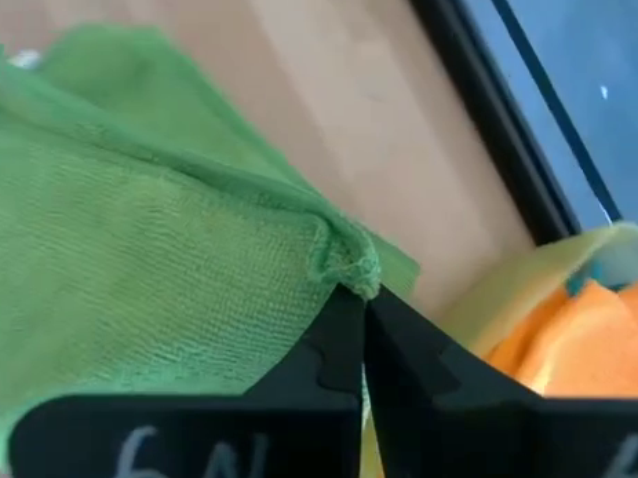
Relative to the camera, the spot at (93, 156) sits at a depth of 17.9 centimetres.
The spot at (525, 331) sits 20.9 centimetres from the camera.
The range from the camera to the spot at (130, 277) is 17.2 centimetres.
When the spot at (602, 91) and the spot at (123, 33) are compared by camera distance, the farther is the spot at (602, 91).
